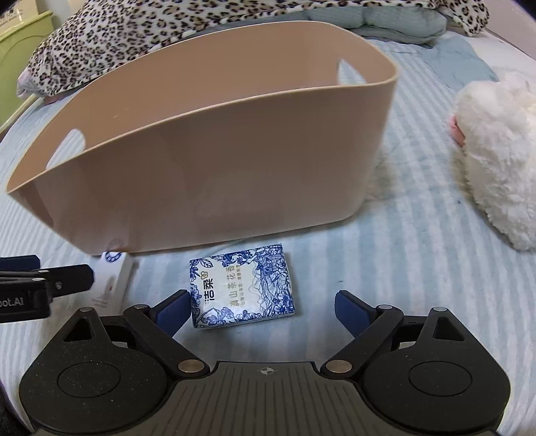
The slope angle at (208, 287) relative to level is 7 deg.
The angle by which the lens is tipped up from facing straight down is 34 deg.
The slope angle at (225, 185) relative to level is 88 deg.
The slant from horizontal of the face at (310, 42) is 81 deg.
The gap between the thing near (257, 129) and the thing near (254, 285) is 25 mm.
